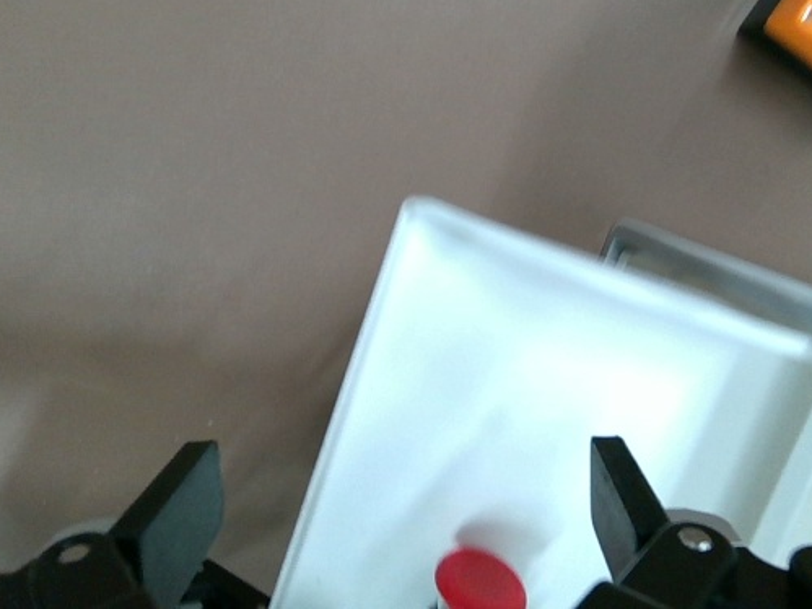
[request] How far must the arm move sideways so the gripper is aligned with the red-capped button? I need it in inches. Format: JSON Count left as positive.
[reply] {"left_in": -1}
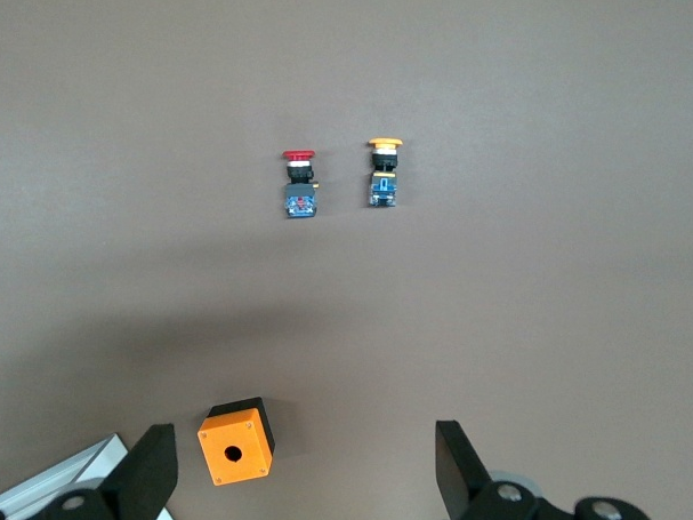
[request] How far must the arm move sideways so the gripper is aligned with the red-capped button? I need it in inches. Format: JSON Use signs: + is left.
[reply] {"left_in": 1}
